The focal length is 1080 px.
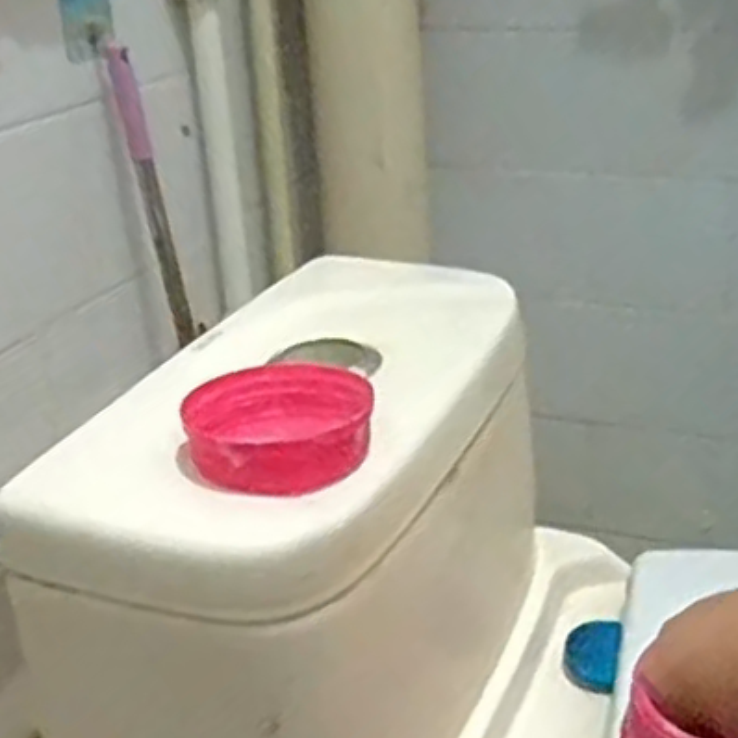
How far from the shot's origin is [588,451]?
1.303 meters

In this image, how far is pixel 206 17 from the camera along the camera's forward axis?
94.2cm

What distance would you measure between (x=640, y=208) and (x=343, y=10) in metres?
0.394

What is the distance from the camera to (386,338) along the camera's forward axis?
2.209 ft

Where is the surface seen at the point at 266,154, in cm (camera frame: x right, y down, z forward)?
(-10.1, -21.3, 107.6)

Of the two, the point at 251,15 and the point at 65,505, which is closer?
the point at 65,505

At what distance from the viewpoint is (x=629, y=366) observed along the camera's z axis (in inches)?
49.41

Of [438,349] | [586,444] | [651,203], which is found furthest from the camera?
[586,444]

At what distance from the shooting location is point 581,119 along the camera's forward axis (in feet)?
3.829

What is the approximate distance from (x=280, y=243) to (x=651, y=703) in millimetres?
718

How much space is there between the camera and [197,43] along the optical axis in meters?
0.955

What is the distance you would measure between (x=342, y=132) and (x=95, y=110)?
29.6 cm

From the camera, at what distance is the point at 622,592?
78.2 centimetres

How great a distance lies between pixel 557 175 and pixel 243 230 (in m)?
0.384

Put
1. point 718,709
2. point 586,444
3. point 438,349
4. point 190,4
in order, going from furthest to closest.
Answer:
point 586,444 > point 190,4 > point 438,349 > point 718,709

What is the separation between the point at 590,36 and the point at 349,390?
2.364 ft

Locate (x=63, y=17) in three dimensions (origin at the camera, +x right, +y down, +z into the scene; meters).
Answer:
(-0.226, -0.262, 0.817)

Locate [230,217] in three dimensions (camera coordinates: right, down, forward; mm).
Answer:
(-129, -143, 1029)

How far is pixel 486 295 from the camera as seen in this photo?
0.725m

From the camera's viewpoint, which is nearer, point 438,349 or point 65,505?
point 65,505

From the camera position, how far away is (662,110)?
1.123m

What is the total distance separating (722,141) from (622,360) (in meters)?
0.287
